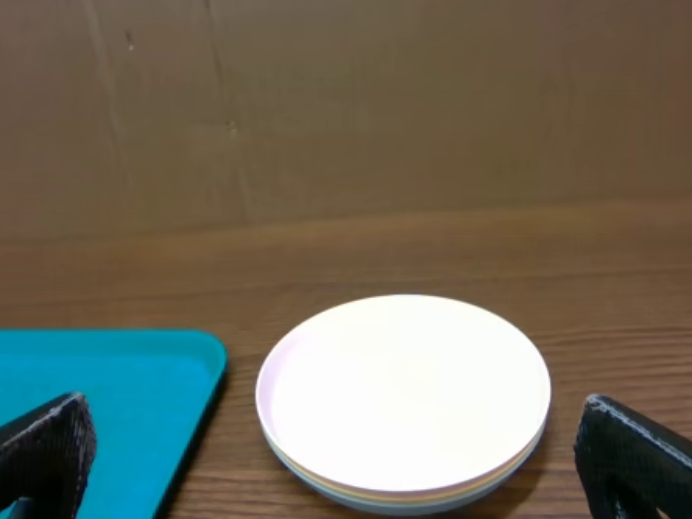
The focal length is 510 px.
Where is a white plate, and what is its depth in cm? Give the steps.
Position in the image: (404, 385)
Edge pixels: (256, 393), (549, 393)
Apparent size = 549 - 256 = 293 px
Real size ≈ 18.2 cm
Depth = focal length · real size / apparent size = 510 · 18.2 / 293 = 31.7 cm
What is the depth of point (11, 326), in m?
0.490
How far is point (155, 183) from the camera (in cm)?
63.9
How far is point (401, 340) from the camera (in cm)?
38.5
